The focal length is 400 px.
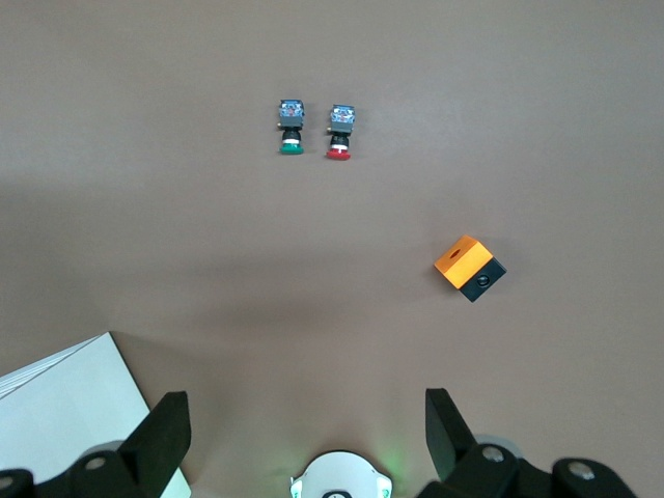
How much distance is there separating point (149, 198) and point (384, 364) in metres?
0.50

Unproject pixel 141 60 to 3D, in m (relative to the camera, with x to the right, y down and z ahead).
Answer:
(-0.308, -0.303, 0.635)

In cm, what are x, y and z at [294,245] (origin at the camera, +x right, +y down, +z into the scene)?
(-6.8, -0.9, 68.2)

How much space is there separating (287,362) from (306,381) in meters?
0.05

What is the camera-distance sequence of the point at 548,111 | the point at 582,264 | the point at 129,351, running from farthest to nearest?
the point at 129,351
the point at 582,264
the point at 548,111

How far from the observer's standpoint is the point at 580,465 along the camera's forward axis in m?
0.10

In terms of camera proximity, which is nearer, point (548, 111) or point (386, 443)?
point (548, 111)

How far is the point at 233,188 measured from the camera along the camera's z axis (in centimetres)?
66.8

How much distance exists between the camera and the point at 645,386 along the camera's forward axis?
2.304ft

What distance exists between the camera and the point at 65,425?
560 millimetres

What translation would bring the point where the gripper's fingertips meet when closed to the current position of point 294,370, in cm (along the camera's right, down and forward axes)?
(-6.2, 15.7, 56.0)

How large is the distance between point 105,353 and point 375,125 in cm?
59.8

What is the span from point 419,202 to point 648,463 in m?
0.64

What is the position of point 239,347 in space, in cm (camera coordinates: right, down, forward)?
(-17.1, 17.3, 72.0)

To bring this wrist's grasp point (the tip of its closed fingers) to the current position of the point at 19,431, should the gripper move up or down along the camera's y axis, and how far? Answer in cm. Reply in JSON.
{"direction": "down", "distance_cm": 16.6}

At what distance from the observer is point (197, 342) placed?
0.72 metres

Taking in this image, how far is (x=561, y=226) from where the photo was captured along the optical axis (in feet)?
2.15

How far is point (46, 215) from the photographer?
2.262 feet

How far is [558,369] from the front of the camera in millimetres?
703

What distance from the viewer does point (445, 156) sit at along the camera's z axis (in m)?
0.64

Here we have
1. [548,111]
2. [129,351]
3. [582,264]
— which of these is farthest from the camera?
[129,351]

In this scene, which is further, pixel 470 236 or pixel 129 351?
pixel 129 351

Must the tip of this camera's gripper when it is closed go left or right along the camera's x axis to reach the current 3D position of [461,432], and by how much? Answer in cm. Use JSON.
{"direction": "right", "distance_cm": 4.8}

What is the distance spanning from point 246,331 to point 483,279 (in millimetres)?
410

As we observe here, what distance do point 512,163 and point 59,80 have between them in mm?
744

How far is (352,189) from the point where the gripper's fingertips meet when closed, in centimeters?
52.3

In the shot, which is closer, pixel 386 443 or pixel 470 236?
pixel 470 236
